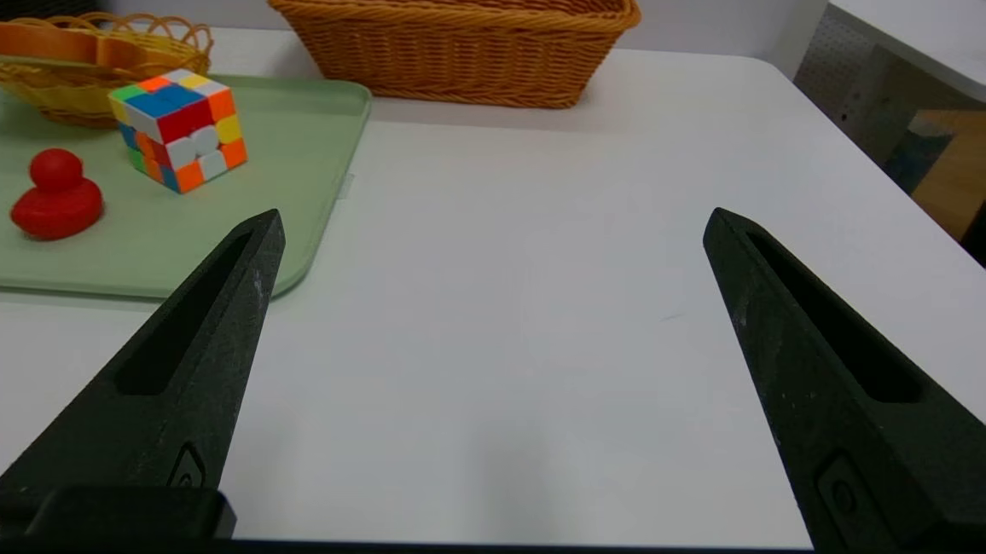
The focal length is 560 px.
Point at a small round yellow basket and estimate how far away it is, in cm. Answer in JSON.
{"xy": [66, 90], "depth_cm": 39.3}
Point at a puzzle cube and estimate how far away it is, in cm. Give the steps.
Position in the image: (176, 107)
Edge pixels: (163, 75), (199, 185)
Span in the image = sqrt((199 - 163)**2 + (185 - 75)**2) = 116 px
True span ~ 7.6 cm
Depth = focal length * true span / span in the image = 560 * 7.6 / 116 = 36.7 cm
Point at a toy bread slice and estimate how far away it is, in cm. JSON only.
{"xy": [2, 41], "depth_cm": 32.8}
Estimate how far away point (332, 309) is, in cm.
28.8
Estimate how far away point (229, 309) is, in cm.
9.0
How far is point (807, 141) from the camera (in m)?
0.448
